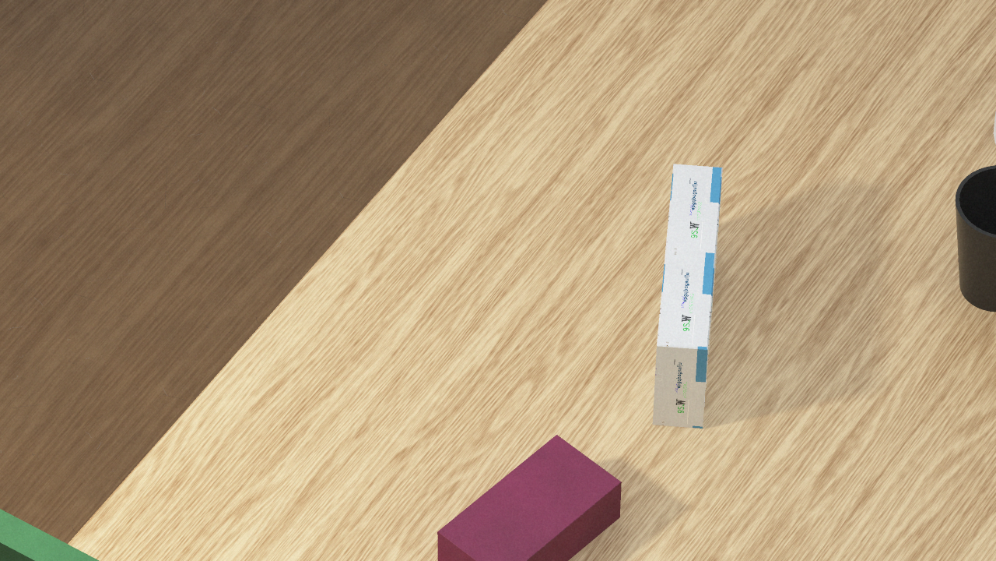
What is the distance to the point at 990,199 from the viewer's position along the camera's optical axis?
3258mm

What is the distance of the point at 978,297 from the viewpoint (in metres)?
3.26

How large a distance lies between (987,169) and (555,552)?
441mm

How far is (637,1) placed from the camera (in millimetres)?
3480

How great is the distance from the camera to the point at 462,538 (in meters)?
3.08

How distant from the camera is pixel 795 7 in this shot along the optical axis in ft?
11.41

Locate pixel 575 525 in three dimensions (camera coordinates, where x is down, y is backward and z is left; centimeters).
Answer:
(17.0, -309.1, -5.4)

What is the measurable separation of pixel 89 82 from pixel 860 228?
1303mm

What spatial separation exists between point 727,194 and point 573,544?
1.198 feet

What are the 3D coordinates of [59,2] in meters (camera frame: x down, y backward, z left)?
(-0.280, -4.500, 0.443)

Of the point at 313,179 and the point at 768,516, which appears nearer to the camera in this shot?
the point at 768,516

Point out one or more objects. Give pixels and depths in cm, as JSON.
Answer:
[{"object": "box", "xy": [687, 296], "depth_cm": 316.0}]

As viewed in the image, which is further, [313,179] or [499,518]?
[313,179]

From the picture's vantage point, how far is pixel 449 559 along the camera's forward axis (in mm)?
3089

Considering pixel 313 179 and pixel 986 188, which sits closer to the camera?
pixel 986 188

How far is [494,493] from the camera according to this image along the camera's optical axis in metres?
3.10

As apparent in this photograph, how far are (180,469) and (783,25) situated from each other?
2.074ft

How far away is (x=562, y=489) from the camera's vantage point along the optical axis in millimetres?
3104
